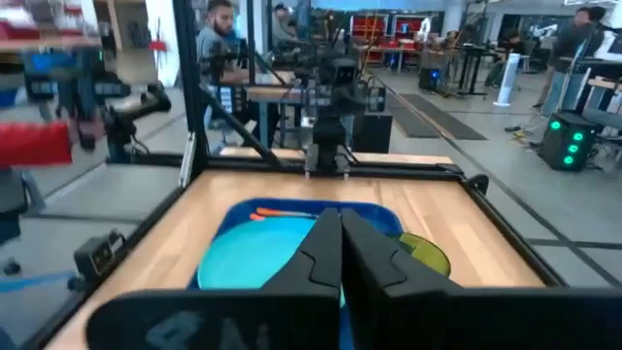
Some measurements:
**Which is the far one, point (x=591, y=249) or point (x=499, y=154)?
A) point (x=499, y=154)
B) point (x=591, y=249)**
A

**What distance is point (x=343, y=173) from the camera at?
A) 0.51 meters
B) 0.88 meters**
B

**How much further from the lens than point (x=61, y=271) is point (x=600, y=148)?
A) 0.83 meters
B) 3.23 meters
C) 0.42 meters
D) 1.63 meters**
D

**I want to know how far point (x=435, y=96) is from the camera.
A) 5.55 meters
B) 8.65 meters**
A

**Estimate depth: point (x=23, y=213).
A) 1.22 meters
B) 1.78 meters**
A

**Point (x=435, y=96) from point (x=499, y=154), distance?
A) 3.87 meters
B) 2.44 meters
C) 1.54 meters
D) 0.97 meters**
B

